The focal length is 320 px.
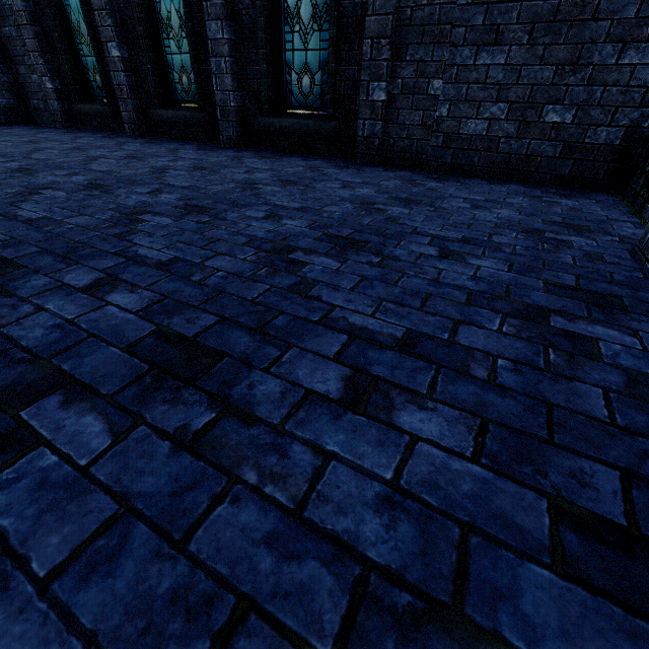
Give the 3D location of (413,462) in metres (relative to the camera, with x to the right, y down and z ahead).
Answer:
(0.25, 0.39, 0.92)

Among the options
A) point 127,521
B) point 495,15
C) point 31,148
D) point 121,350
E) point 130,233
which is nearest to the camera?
point 127,521

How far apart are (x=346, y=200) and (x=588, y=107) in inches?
131

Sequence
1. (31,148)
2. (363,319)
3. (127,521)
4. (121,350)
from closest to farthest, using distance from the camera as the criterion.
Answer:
(127,521)
(121,350)
(363,319)
(31,148)

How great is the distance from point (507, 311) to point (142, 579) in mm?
1720

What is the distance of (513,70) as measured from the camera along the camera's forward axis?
13.5 ft

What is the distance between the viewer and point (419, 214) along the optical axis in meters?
3.04

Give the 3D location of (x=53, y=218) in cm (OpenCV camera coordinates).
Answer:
(-215, -84, 257)

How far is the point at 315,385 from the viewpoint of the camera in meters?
1.16

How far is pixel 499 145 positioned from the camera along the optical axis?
4.54m

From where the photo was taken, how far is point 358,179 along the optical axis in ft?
14.1

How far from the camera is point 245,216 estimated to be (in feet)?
9.18

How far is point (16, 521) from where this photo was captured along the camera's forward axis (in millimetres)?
763

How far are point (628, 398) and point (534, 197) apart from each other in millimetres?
3466

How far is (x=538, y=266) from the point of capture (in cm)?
212

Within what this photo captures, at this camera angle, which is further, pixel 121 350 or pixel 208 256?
pixel 208 256

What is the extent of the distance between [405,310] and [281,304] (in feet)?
2.01

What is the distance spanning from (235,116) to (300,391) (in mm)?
6842

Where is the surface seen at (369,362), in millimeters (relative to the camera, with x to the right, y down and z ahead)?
(177, 149, 1275)

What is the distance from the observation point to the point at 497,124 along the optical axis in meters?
4.43

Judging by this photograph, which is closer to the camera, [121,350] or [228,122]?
[121,350]

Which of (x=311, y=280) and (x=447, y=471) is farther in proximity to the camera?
(x=311, y=280)

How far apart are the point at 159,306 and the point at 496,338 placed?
1.57 meters
